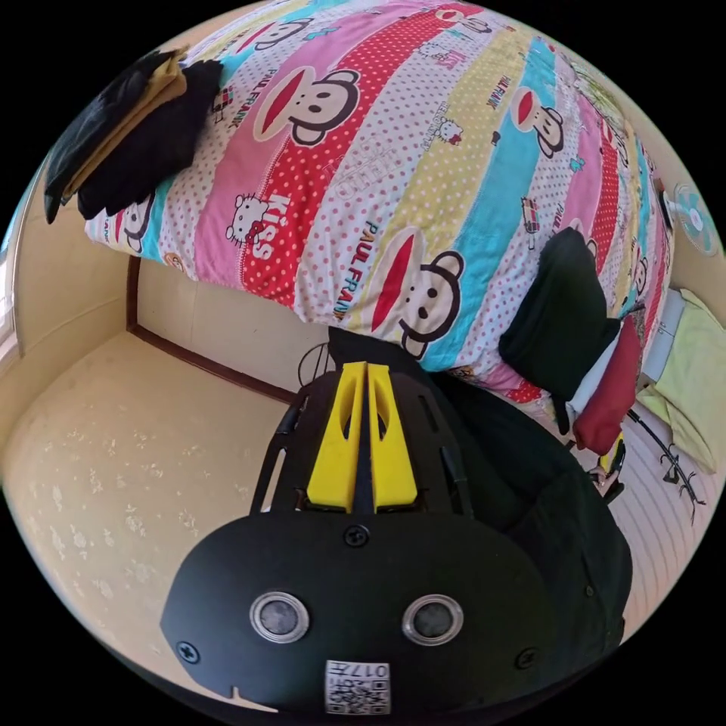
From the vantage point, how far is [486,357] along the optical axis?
395mm

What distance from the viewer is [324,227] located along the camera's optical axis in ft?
0.920

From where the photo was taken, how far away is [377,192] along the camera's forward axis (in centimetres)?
26.3

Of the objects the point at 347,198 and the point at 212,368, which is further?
the point at 212,368

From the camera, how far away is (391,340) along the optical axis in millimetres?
376

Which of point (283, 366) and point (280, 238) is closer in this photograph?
point (280, 238)

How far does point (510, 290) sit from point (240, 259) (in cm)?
50.4

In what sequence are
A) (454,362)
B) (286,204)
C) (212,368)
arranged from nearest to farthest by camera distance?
(286,204), (454,362), (212,368)

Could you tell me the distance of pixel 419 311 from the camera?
0.347 meters

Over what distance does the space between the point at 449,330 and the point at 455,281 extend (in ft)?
0.287

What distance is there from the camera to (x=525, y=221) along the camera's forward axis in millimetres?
284

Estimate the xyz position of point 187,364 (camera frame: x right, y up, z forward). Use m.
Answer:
(-1.010, 0.030, 0.967)

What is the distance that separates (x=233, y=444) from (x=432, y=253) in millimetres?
939

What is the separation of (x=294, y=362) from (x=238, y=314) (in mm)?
380

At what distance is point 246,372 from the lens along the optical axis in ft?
3.633

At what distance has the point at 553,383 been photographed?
390 mm

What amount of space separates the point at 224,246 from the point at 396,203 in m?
0.292

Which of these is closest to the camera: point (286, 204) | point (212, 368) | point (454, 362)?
point (286, 204)

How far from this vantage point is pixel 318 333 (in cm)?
99.5

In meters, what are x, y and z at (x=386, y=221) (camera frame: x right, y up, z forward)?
(0.034, 0.230, 0.284)

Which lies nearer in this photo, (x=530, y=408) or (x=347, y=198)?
(x=347, y=198)

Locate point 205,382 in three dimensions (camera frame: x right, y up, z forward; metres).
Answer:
(-0.847, -0.064, 0.943)

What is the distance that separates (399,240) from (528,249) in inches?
10.83
